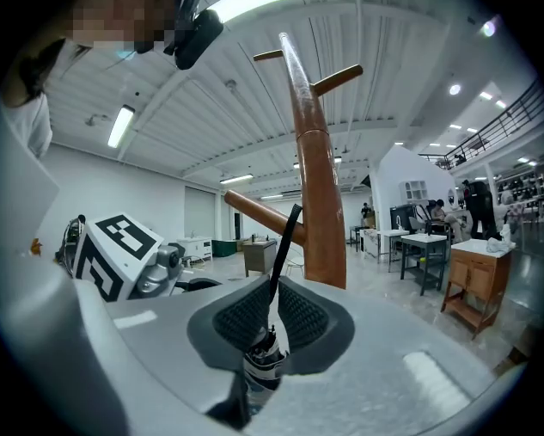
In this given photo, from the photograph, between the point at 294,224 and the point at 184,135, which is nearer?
the point at 294,224

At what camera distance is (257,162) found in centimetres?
341.3

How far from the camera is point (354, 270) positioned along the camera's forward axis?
2502 mm

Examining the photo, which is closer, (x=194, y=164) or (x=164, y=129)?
(x=164, y=129)

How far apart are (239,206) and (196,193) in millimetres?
4949

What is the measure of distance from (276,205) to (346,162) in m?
2.986

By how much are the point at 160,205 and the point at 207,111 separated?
2848 millimetres

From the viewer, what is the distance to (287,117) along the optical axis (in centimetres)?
181.3

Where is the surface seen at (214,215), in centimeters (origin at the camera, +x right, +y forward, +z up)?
(-231.1, 495.7, 9.5)

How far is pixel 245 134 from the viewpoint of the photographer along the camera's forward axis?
220.8cm

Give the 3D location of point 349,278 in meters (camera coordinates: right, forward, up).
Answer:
(1.494, 2.185, -1.176)

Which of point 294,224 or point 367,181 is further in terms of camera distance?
point 367,181

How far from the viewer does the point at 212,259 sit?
163.63 inches

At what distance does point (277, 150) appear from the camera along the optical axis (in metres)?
2.864

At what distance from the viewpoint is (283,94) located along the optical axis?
1.359 meters

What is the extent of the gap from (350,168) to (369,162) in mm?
610

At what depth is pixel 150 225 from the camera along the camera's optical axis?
2.649 metres

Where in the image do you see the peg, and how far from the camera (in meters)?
(259, 217), 0.114 meters
